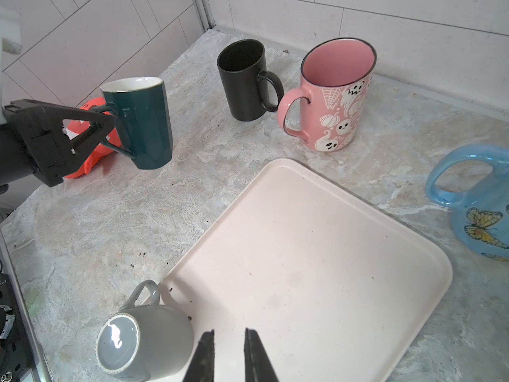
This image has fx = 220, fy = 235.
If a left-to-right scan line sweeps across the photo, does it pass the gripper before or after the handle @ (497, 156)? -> before
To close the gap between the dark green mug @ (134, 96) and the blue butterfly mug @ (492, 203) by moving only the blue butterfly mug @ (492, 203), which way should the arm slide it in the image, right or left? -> left
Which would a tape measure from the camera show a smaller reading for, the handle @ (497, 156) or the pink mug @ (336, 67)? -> the handle
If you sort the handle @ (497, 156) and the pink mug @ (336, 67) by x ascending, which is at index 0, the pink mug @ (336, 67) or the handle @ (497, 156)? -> the pink mug
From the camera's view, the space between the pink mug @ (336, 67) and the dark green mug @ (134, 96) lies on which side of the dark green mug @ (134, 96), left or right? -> right
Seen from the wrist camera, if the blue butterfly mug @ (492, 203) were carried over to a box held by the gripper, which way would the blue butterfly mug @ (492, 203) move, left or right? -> left
